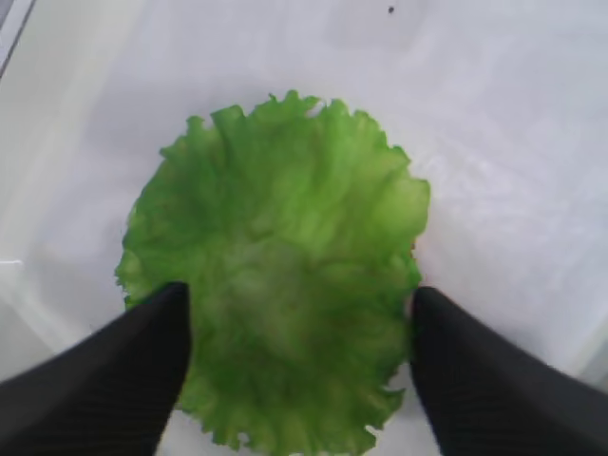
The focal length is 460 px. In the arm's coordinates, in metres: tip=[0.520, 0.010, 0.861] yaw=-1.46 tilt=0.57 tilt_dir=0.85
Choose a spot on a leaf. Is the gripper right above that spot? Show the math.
Leaf: at (276, 248)
Going straight down, the gripper lands at: (333, 296)
Gap right in the picture ≈ -0.020 m
Gap up in the picture ≈ 0.014 m
Picture right, in the arm's axes = (cos(yaw), sin(yaw)) = (cos(-1.46), sin(-1.46)) = (0.111, -0.994)
Picture up, in the arm's axes = (-sin(yaw), cos(yaw)) = (0.994, 0.111)
Move = gap right × picture right + gap up × picture up = -0.020 × (0.111, -0.994) + 0.014 × (0.994, 0.111) = (0.012, 0.021) m
Target = tip + move = (0.520, 0.010) + (0.012, 0.021) = (0.532, 0.031) m
Distance to move = √(0.012² + 0.021²) = 0.024 m
Lined up (within 0.02 m)? 0.024 ≥ 0.02, so no
